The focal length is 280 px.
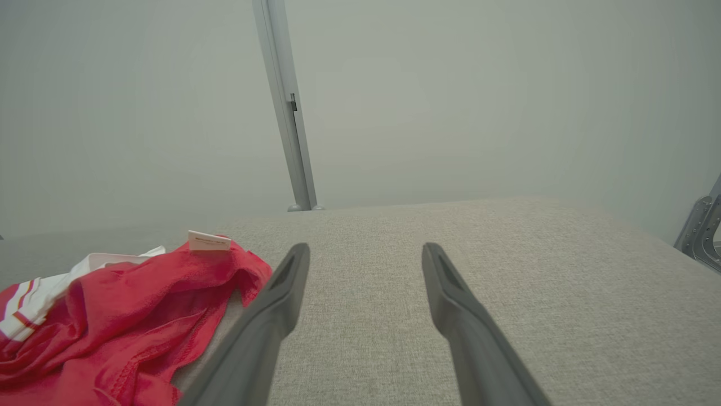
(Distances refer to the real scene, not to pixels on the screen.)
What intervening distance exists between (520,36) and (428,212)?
411 mm

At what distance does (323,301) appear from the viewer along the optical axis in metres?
0.227

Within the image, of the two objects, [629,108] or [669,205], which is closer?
[629,108]

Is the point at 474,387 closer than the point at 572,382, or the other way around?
the point at 474,387

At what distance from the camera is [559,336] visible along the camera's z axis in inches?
7.36

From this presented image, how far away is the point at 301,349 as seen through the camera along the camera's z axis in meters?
0.188

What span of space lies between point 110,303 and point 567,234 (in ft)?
1.356

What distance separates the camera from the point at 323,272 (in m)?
0.260

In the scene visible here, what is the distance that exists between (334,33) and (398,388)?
1.960 ft

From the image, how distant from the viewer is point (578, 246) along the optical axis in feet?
0.917

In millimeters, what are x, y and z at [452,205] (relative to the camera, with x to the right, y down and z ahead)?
(130, -27, 395)

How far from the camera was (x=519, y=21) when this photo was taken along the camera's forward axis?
1.609 feet

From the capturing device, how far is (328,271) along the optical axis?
261 millimetres

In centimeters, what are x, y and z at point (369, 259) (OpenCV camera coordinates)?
(0.8, 3.4, 27.5)

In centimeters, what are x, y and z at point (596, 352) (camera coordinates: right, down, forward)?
(15.3, 8.3, 17.4)

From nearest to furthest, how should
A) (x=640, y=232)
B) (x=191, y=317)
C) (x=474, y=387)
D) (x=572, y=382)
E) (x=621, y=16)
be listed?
(x=474, y=387), (x=572, y=382), (x=191, y=317), (x=640, y=232), (x=621, y=16)

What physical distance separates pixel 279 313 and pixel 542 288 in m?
0.230

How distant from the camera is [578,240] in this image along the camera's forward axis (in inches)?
11.48

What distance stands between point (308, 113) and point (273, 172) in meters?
0.174

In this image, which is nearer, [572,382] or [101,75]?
[572,382]

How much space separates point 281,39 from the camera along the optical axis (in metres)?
0.543

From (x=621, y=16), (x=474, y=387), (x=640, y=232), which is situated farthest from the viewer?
(x=621, y=16)

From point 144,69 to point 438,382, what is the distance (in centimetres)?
78.2
